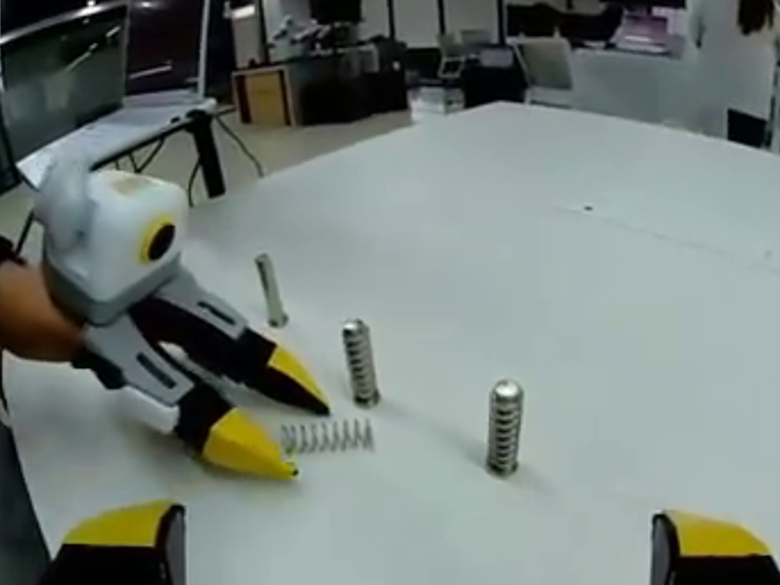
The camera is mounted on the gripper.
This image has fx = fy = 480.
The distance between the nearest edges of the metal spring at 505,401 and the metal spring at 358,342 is 8.1 centimeters.
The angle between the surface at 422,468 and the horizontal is 0 degrees.
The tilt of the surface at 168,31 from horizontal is 78 degrees.
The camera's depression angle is 31 degrees.
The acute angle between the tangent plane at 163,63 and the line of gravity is 13 degrees.
